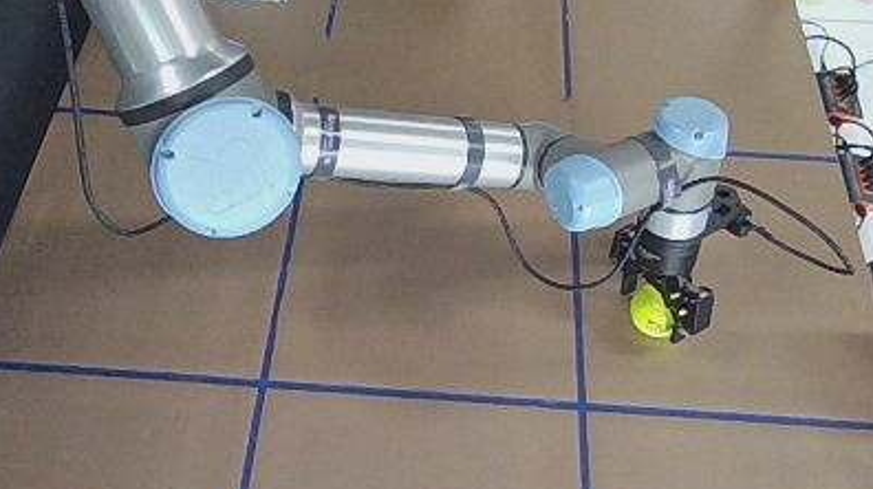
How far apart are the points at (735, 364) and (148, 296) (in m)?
0.77
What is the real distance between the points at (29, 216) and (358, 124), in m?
0.60
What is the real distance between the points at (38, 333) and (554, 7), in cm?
94.0
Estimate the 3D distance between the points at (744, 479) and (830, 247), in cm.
35.9
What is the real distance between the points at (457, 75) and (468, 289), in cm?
37.8
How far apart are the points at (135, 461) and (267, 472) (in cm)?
16.0
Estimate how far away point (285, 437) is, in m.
0.98
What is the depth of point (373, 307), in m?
1.08
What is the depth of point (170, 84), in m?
0.62
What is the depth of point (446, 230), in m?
1.15
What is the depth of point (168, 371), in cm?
103.2
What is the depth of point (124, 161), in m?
1.22
